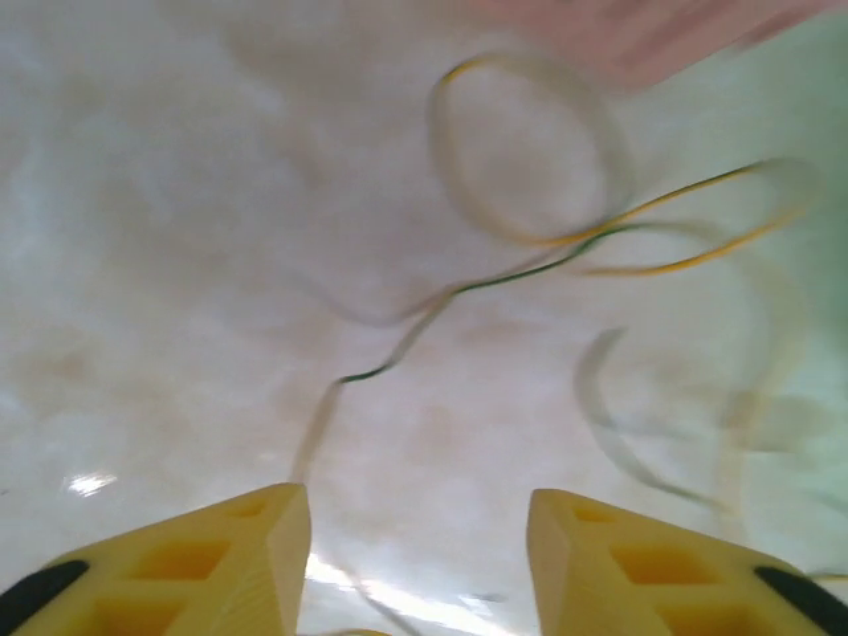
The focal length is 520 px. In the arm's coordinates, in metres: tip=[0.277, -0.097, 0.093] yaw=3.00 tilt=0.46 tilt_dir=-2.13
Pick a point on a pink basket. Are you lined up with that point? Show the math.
Pink basket: pixel (634, 43)
Spot straight below the gripper: (370, 414)
Gap right in the picture ≈ 0.093 m
Gap up in the picture ≈ 0.129 m
Picture right, in the arm's axes = (cos(yaw), sin(yaw)) = (cos(3.00), sin(3.00)) = (-0.990, 0.141)
Picture up, in the arm's axes = (-sin(yaw), cos(yaw)) = (-0.141, -0.990)
Move = gap right * picture right + gap up * picture up = 0.093 * (-0.990, 0.141) + 0.129 * (-0.141, -0.990) = (-0.110, -0.115) m
Goal = tip + move = (0.277, -0.097) + (-0.110, -0.115) = (0.167, -0.212) m
Distance to move = sqrt((-0.110)^2 + (-0.115)^2) = 0.159 m
Lined up (within 0.02 m)? 0.159 >= 0.02, so no
